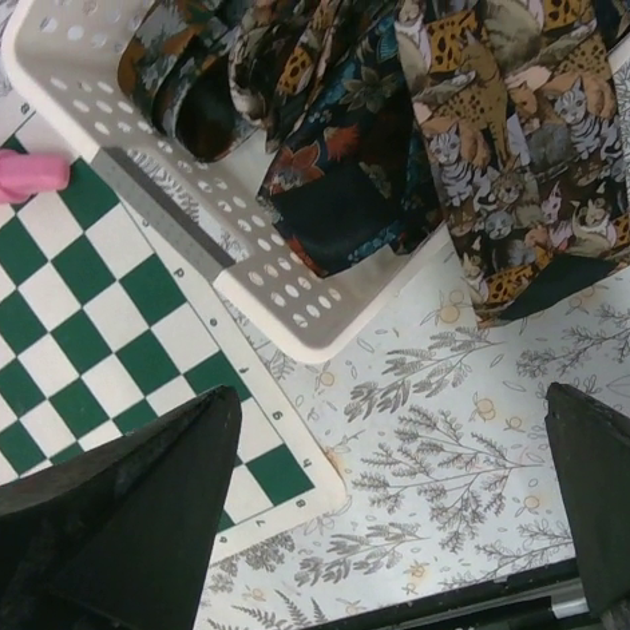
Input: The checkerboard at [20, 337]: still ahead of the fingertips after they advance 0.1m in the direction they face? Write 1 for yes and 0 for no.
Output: 1
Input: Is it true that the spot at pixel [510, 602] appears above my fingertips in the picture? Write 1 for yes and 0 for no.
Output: 0.
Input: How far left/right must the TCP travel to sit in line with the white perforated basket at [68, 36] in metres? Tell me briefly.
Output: Best guess: 0.158m left.
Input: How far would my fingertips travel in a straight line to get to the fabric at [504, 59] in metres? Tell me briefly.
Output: Around 0.136m to the fabric at [504, 59].
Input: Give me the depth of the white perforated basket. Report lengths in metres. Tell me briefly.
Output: 0.278m from the camera.
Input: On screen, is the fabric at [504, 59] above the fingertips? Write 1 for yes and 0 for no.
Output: 1.
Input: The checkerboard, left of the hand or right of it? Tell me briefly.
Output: Hmm, left.
